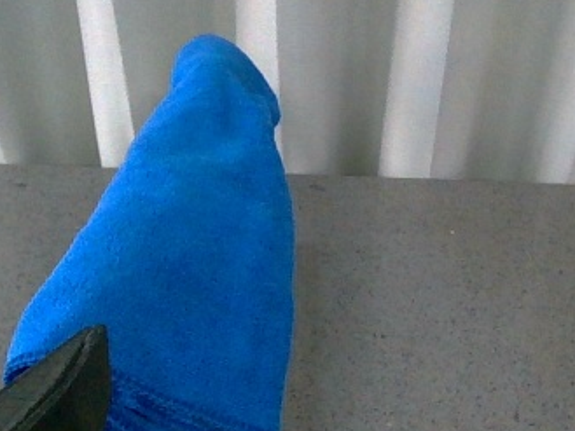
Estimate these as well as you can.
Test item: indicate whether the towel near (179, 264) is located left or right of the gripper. left
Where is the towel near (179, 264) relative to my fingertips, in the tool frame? left by 0.075 meters, down by 0.112 meters, forward by 0.187 meters
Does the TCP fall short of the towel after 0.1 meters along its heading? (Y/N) Y
